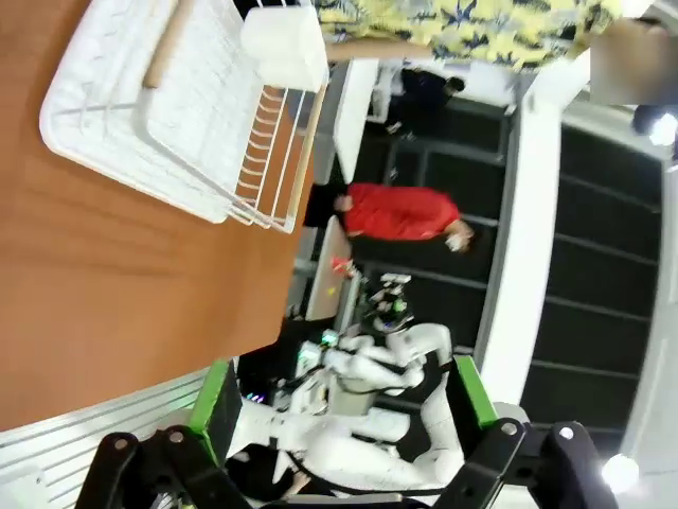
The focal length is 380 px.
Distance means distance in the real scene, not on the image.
Prompt: The spot at pixel (346, 238) to the spot at pixel (416, 92), how far? Reply in plain English.
Response: That's roughly 10.3 feet.

Prompt: Report the depth value at the spot at pixel (14, 279). Reply in plain English.
Response: Approximately 0.8 feet.

Prompt: Between the spot at pixel (575, 334) and the spot at pixel (622, 427), how far is it? Reply in plain English.
Response: My estimate is 5.1 feet.

Prompt: What distance separates the spot at pixel (559, 444) from the camera? Reply in plain English.
Response: 0.4 feet or so.

Prompt: Say the depth of the spot at pixel (416, 92). Reply in plain English.
Response: Roughly 15.9 feet from the viewpoint.

Prompt: Distance from camera to the spot at pixel (346, 238): does it exceed 4.3 feet?
Response: yes

Prompt: what depth is the spot at pixel (586, 316) at
Reply in plain English.
Response: 13.6 feet or so.

Prompt: Determine the distance from the spot at pixel (586, 316) to the spot at pixel (14, 279). Reply in plain English.
Response: About 17.1 feet apart.

